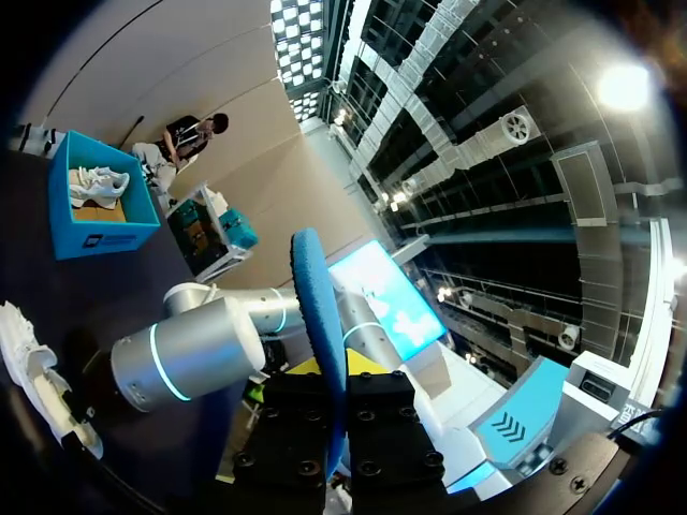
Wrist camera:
So which is further, pixel (393, 138) or pixel (440, 268)? Answer: pixel (440, 268)
Estimate the real-world distance between pixel (338, 205) and pixel (393, 138). (Unit: meters) Answer: 4.07
Give an estimate of the distance between pixel (421, 182) and pixel (480, 388). (Unit: meters) Answer: 4.53
What is the direct line distance between pixel (517, 152) and pixel (332, 243)? (Unit: meters) Answer: 3.59
Say which is nearer to the lens: pixel (338, 205) or pixel (421, 182). Answer: pixel (338, 205)
Which lies at the greater depth: pixel (517, 152) or pixel (480, 388)? Answer: pixel (517, 152)
If I'm looking through this camera, how far away is pixel (332, 243)? (Unit: meters) Answer: 2.27
